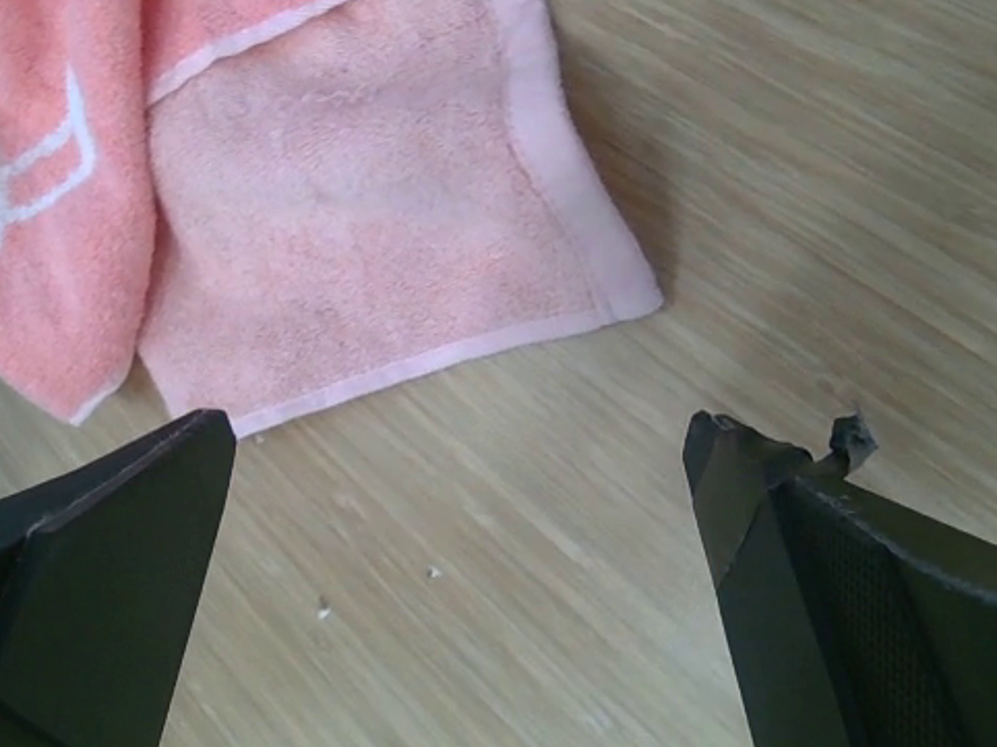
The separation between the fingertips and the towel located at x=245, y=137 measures 0.138 meters.
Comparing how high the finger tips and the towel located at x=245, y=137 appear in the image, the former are lower.
